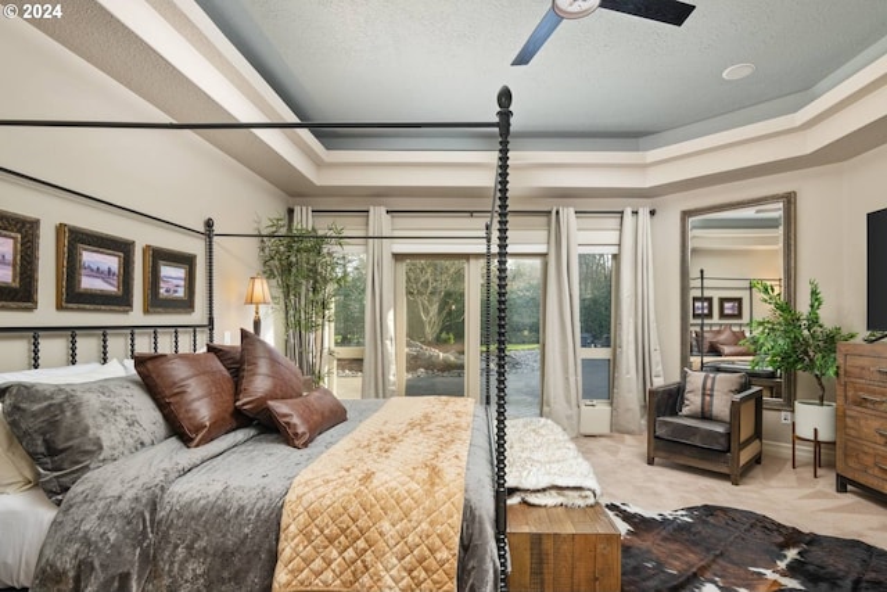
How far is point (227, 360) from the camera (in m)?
2.37
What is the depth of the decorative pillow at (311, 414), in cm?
207.0
